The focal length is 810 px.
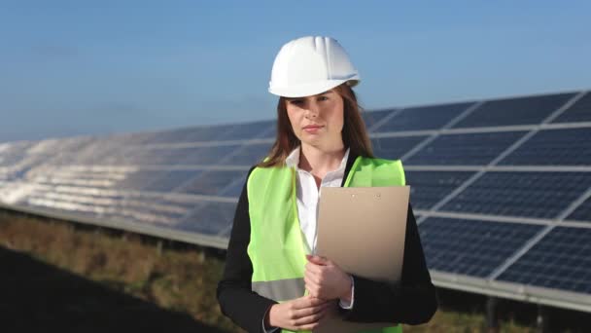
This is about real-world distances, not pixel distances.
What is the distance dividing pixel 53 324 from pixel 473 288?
15.6ft

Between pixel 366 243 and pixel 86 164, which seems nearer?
pixel 366 243

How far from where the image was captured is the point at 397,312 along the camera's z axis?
2623 millimetres

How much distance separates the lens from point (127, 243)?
1493 centimetres

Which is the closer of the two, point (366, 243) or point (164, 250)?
point (366, 243)

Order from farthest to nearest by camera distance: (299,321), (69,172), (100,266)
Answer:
(69,172), (100,266), (299,321)

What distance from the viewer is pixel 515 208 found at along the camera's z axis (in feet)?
30.2

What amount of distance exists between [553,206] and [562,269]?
135 cm

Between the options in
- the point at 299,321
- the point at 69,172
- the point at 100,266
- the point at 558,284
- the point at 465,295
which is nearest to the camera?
the point at 299,321

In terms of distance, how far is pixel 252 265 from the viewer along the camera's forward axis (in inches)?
114

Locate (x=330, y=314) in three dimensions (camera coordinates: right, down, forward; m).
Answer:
(0.11, 0.46, 2.55)

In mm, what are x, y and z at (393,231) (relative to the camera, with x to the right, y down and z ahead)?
(305, 202, 2533)

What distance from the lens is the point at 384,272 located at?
2580 millimetres

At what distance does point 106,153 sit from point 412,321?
20.6 meters

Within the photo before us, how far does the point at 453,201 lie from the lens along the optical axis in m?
9.90

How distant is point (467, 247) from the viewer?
870 cm

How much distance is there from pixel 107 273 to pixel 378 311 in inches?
419

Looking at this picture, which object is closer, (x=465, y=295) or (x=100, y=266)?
(x=465, y=295)

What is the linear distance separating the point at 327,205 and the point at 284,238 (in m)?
0.33

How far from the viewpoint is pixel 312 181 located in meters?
2.83

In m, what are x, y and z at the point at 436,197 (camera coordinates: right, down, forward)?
(1.77, 0.38, 10.19)

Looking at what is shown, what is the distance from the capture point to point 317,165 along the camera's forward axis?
287 centimetres

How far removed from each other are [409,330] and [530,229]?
1.68 m
